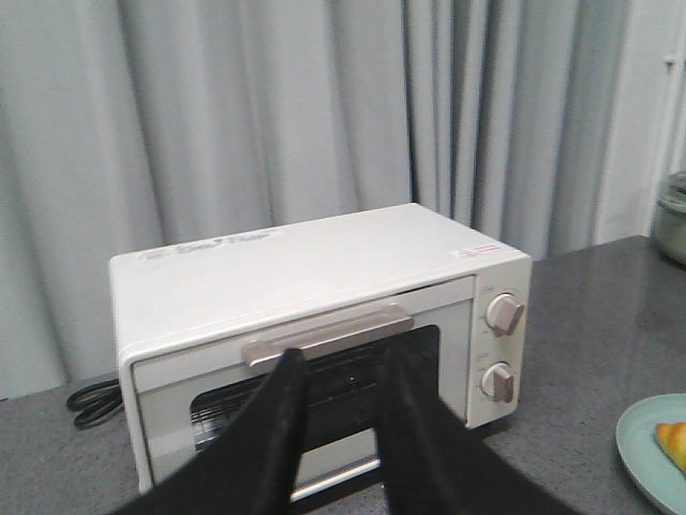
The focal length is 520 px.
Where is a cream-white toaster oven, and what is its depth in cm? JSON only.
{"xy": [208, 310], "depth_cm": 41.5}
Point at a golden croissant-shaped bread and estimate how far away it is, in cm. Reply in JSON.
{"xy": [670, 433], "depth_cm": 50.8}
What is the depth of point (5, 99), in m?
0.588
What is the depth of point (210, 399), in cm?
40.1
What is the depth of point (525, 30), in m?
0.877
